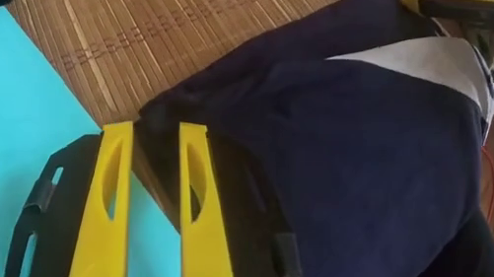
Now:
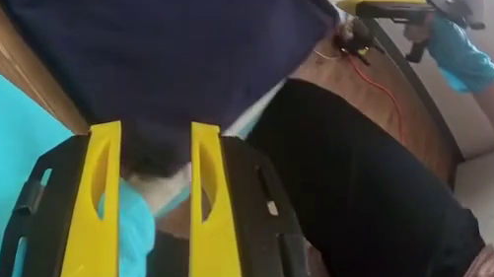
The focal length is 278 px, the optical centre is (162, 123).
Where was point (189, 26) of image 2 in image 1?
[347, 102]
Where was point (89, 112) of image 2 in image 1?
hidden
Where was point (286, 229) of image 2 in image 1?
on the gripper
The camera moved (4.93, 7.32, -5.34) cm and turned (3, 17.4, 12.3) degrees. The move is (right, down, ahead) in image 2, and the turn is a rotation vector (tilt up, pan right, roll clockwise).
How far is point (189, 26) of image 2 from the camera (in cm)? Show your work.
Match in image 1: (347, 102)
Lens distortion: too large to triangulate
Depth by eye ≈ 28.5 cm
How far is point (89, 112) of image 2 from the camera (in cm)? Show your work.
Match in image 1: hidden, so can't triangulate
Depth by eye ≈ 22.9 cm
